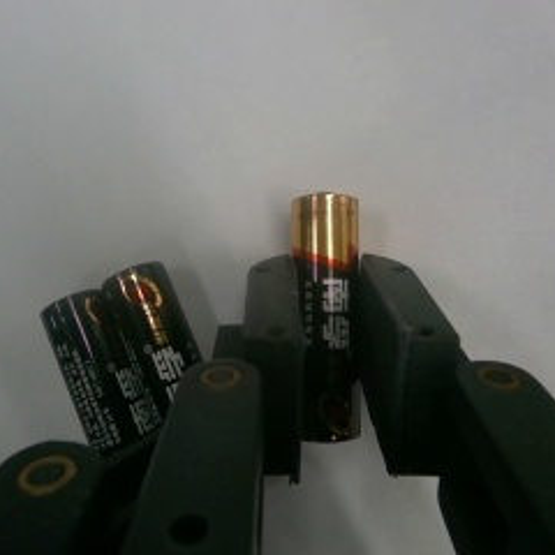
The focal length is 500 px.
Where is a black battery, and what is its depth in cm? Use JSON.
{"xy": [137, 290], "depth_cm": 10.2}
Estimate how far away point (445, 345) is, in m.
0.071
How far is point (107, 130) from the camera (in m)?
0.121
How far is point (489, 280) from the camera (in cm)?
11.4
